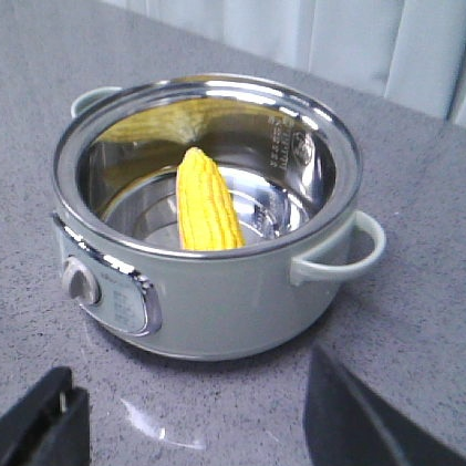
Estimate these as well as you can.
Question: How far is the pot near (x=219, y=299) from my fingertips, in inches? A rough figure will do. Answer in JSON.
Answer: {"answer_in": 10}

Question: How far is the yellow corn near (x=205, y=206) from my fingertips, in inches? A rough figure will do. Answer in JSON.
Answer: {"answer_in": 13}

